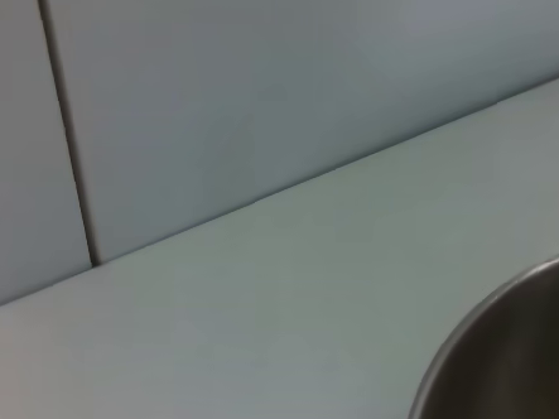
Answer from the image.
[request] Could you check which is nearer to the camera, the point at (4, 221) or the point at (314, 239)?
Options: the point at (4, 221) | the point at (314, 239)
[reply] the point at (4, 221)
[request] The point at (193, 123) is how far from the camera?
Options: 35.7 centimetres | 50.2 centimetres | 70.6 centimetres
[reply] 35.7 centimetres
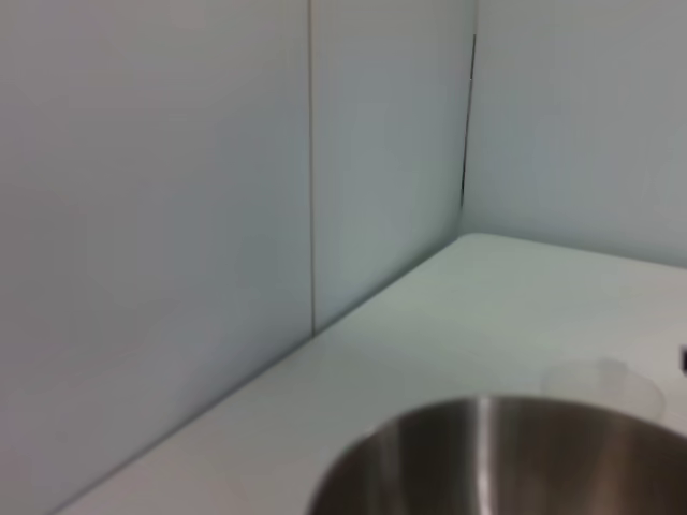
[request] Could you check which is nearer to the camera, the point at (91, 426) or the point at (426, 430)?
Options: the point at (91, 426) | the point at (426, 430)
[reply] the point at (426, 430)
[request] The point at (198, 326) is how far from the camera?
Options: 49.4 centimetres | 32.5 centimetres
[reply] 49.4 centimetres
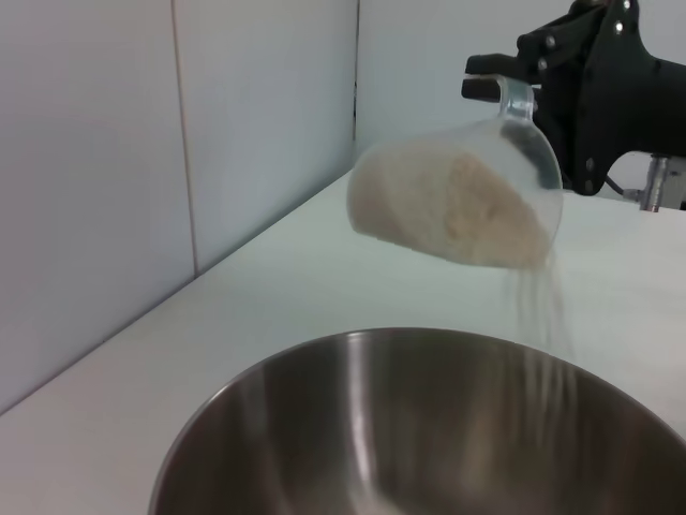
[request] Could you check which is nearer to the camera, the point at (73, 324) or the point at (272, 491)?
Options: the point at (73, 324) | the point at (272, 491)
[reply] the point at (272, 491)
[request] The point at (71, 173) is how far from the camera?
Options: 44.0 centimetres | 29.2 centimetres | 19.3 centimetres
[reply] 44.0 centimetres
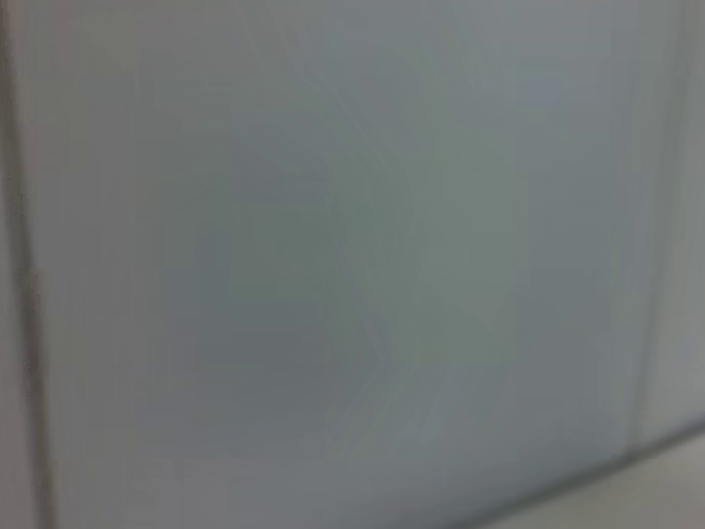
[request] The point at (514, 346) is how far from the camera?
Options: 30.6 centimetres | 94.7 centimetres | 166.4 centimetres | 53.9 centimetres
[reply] 53.9 centimetres
